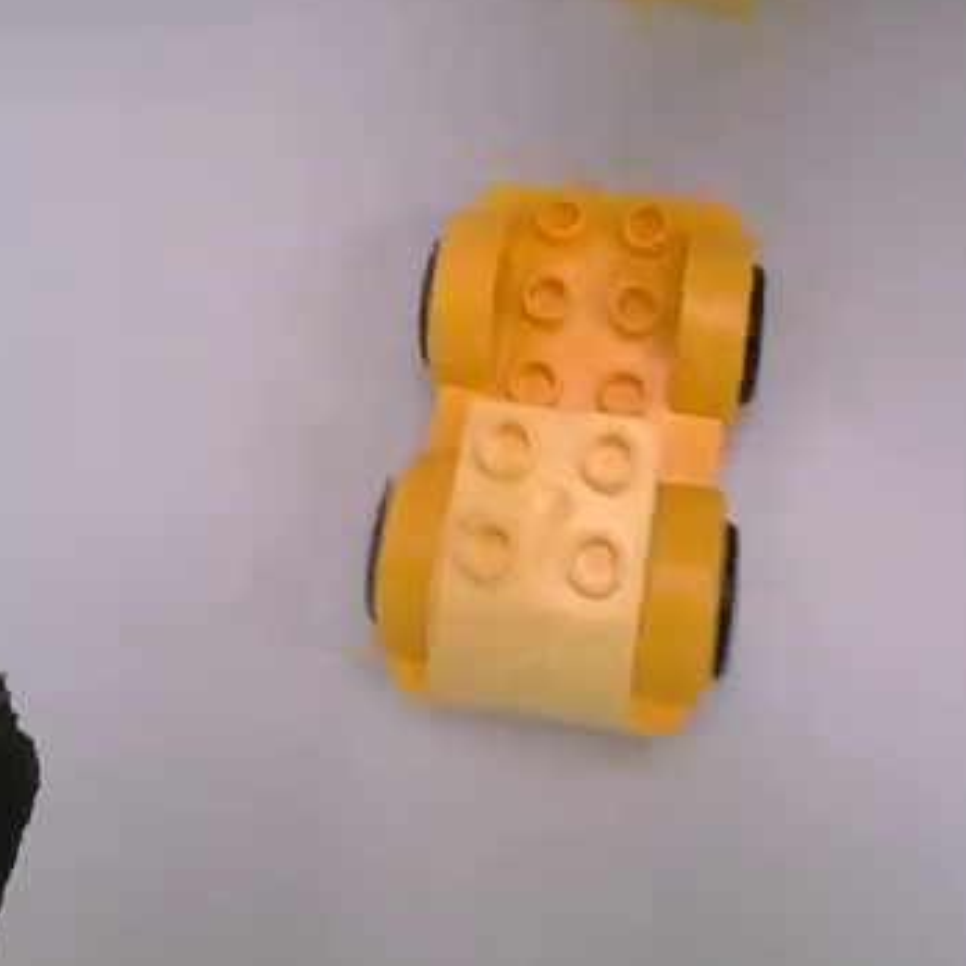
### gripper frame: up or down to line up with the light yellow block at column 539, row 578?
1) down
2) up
1

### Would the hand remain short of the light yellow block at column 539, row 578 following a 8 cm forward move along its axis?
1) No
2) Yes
1

